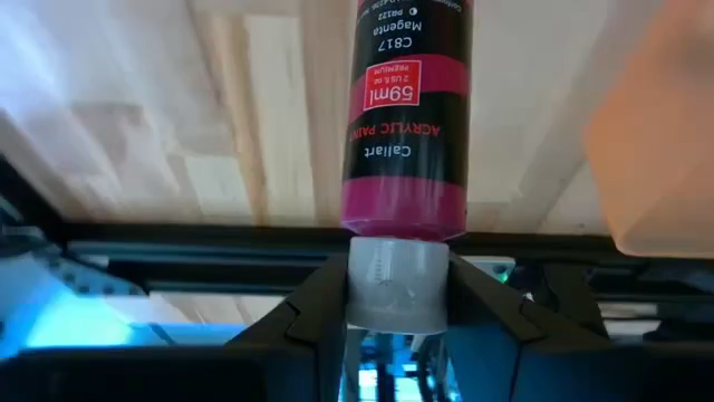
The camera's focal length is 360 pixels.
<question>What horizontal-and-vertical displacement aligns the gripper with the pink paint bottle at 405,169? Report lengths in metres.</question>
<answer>Right 0.001 m; up 0.034 m</answer>
